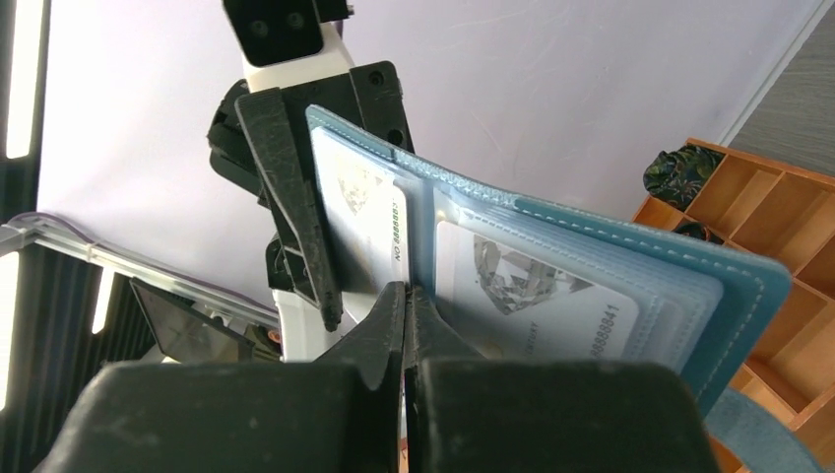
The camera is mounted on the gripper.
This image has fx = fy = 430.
Does the left side of the frame lie nearer to the card holder seen at (x=752, y=276) than the right side does? Answer in JSON.
=> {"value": "no"}
A person stands in front of the camera, facing it. Which of their hands, left or right, is farther from the card holder seen at (x=752, y=276)? Answer in JSON.
=> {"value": "right"}
